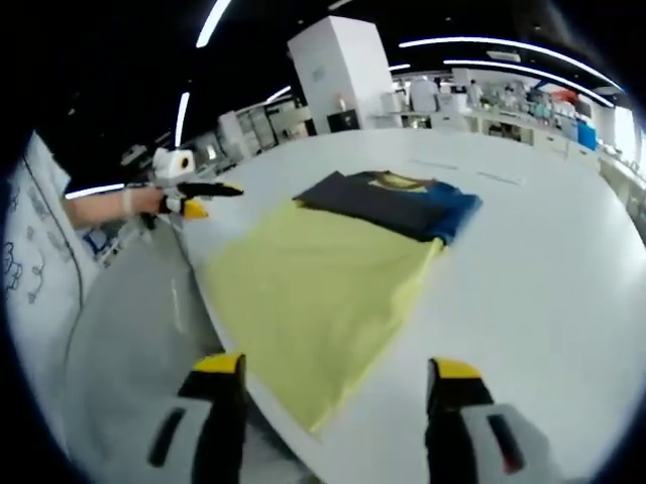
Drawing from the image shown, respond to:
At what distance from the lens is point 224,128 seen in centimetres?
453.5

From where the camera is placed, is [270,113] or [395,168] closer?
[395,168]

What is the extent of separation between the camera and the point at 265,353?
195mm

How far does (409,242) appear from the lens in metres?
0.26

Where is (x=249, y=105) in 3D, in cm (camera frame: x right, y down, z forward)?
(-238.4, -440.8, 447.8)

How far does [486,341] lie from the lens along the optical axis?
0.14 metres

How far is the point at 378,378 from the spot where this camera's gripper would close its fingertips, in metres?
0.05

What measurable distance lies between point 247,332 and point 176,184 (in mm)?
323

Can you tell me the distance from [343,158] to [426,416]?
0.73 meters

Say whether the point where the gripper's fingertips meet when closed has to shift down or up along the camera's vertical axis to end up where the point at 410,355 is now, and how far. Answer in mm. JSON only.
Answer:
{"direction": "down", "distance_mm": 26}

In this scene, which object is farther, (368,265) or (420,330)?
(368,265)

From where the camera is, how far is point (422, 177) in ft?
1.36

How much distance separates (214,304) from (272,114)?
6.71 meters

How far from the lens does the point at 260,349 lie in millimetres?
200

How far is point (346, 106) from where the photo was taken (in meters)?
2.34

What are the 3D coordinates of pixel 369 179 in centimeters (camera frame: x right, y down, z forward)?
(8.2, -18.2, 45.1)

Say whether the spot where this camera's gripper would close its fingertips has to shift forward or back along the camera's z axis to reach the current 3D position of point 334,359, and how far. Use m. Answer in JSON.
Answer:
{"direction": "forward", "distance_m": 0.046}

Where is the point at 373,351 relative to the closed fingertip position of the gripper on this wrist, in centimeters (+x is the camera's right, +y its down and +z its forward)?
(2.4, 2.4, 4.3)

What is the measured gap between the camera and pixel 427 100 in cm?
170.6

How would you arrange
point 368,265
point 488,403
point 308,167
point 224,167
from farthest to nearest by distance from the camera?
point 224,167, point 308,167, point 368,265, point 488,403

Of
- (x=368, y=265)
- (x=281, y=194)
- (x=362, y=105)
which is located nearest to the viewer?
(x=368, y=265)

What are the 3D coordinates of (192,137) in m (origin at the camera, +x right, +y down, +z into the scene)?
(-3.842, -3.338, 4.078)

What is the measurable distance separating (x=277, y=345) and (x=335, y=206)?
269mm

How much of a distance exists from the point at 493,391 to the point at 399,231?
0.23 meters

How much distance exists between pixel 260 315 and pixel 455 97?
2563mm

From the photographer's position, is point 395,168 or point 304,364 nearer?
point 304,364

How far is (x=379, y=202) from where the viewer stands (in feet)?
1.17
